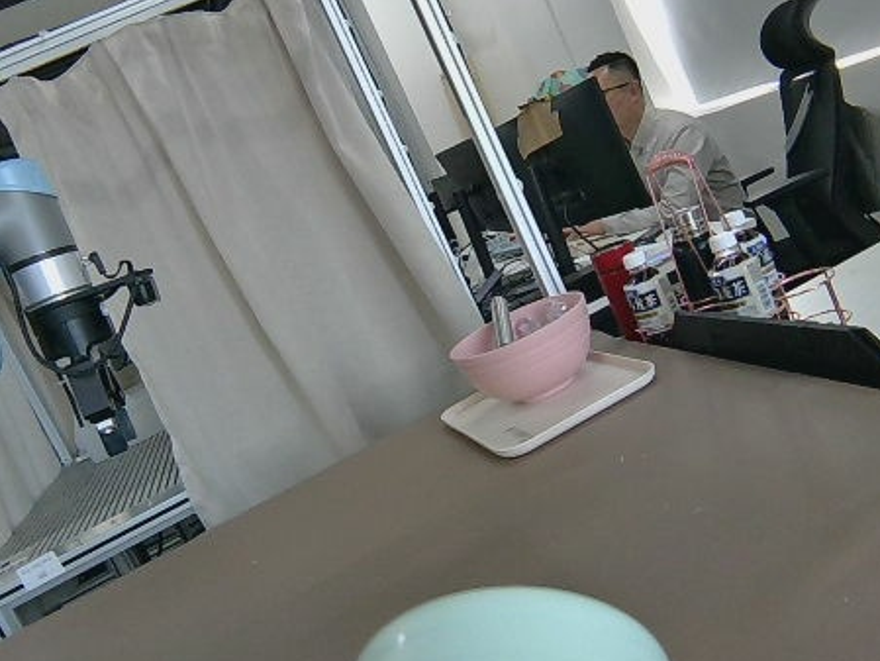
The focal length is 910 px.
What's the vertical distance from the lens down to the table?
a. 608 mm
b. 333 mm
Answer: b
